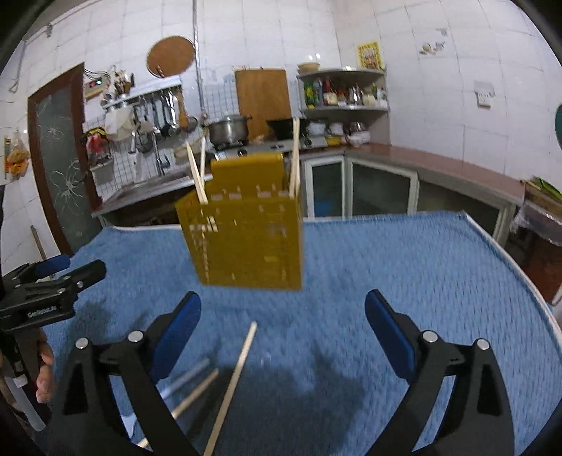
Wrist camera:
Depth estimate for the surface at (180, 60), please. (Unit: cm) 105.7 centimetres
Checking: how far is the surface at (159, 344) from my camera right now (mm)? 64 millimetres
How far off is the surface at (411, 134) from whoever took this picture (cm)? 132.3 centimetres
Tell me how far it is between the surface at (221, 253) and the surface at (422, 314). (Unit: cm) 26.6 centimetres
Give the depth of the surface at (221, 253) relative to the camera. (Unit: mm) 269 millimetres
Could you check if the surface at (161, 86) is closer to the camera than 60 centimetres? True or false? False
